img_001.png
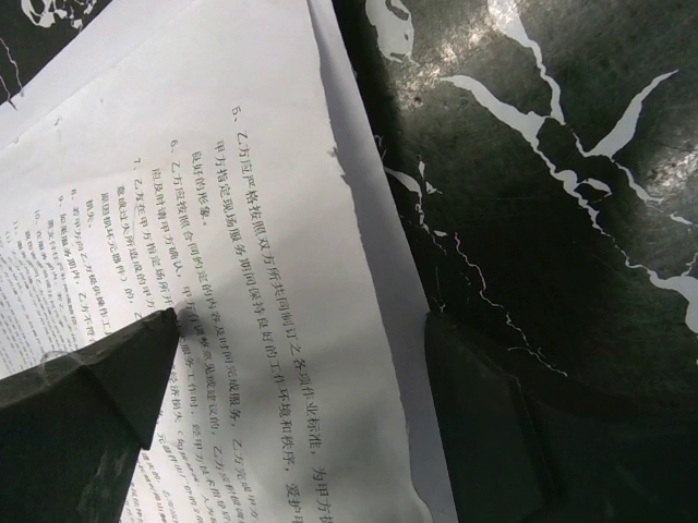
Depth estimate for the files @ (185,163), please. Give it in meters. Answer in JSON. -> {"result_m": 0.143}
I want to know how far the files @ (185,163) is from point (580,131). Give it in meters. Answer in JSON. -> {"result_m": 0.110}
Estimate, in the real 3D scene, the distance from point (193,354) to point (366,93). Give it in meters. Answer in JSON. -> {"result_m": 0.099}
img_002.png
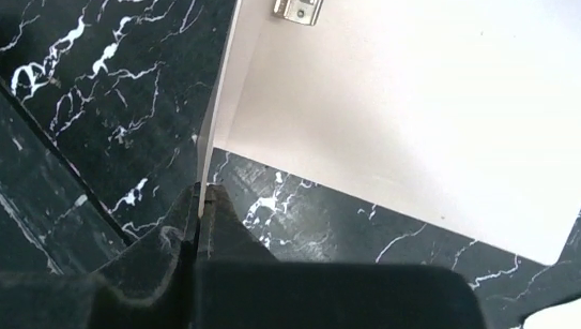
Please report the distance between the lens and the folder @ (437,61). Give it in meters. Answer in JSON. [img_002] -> {"result_m": 0.318}
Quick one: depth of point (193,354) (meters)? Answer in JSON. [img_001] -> {"result_m": 0.153}
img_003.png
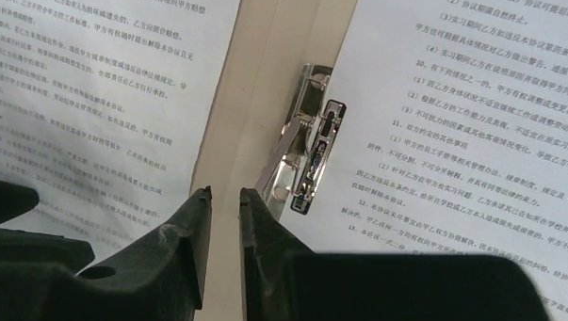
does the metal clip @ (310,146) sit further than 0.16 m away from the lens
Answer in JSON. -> {"result": true}
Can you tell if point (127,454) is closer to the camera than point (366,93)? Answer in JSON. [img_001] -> {"result": true}
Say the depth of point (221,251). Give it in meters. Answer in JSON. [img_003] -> {"result_m": 0.263}
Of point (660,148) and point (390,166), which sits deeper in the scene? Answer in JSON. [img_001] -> {"result": "point (390,166)"}
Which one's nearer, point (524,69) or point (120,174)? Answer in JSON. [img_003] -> {"result": "point (524,69)"}
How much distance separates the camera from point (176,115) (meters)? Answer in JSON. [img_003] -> {"result_m": 0.239}
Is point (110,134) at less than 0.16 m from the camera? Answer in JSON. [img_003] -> {"result": false}
